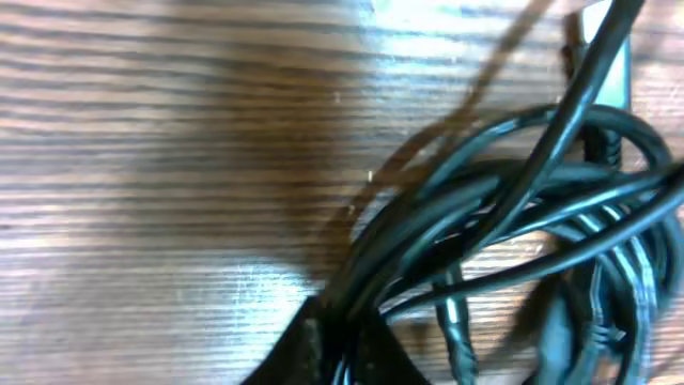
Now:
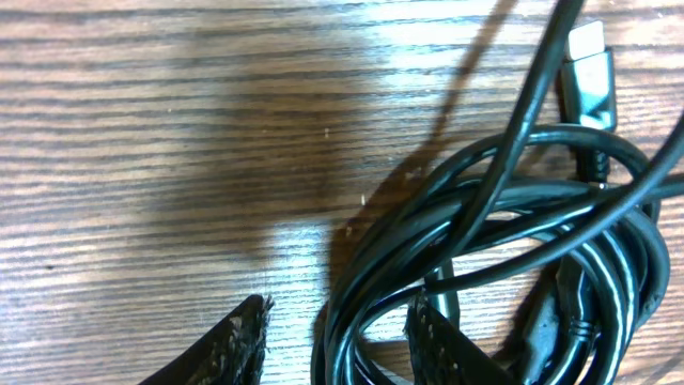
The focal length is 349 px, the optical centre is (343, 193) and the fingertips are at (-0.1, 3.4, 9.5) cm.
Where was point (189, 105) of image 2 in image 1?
[182, 50]
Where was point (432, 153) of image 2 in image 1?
[449, 130]
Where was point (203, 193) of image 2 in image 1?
[191, 154]
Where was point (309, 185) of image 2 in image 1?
[312, 155]
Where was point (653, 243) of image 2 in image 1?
[674, 234]
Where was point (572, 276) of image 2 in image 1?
[585, 275]
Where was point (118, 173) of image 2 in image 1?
[93, 123]
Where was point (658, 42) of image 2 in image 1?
out of view
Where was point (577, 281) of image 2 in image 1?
[590, 280]
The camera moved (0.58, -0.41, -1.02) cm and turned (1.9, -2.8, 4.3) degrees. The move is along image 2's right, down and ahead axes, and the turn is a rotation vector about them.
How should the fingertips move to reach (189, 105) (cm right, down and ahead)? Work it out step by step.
Same point in image 1: (182, 50)
Lens distortion: small
With the camera's turn undone = (182, 50) rotated by (-1.9, 2.8, -4.3) degrees = (195, 78)
Parallax in y = 78 − 105 = -27 px
Pixels from centre = 78 − 193 = -115 px
Depth = (focal length × move down − pixels from centre × move ahead) ÷ parallax = (349 × (-0.41) − (-115) × (-1.02)) ÷ (-27) = (-143.09 − 117.3) ÷ (-27) = -260.39 ÷ (-27) = 9.6 cm
Right of the camera = (x − centre x) × depth ÷ focal length = (189 − 343) × 9.6 ÷ 349 = -4.2 cm
Down from the camera = (y − centre y) × depth ÷ focal length = (105 − 193) × 9.6 ÷ 349 = -2.4 cm
From the fingertips = (right, down, depth) − fingertips = (-4.2, -2.4, 9.6) − (-0.1, 3.4, 9.5) = (-4.1, -5.8, 0.1) cm
Between the fingers? no
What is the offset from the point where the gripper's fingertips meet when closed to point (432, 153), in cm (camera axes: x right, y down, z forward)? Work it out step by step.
Same point in image 1: (449, 130)
Lens distortion: small
With the camera's turn undone = (449, 130) rotated by (-1.9, 2.8, -4.3) degrees = (463, 133)
Parallax in x = 463 − 432 = 31 px
Pixels from centre = 463 − 343 = 120 px
Depth = (focal length × move right − pixels from centre × move ahead) ÷ parallax = (349 × 0.58 − 120 × (-1.02)) ÷ 31 = (202.42 − (-122.4)) ÷ 31 = 324.82 ÷ 31 = 10.5 cm
Right of the camera = (x − centre x) × depth ÷ focal length = (432 − 343) × 10.5 ÷ 349 = 2.7 cm
Down from the camera = (y − centre y) × depth ÷ focal length = (153 − 193) × 10.5 ÷ 349 = -1.2 cm
From the fingertips = (right, down, depth) − fingertips = (2.7, -1.2, 10.5) − (-0.1, 3.4, 9.5) = (2.8, -4.6, 1.0) cm
Between the fingers? no
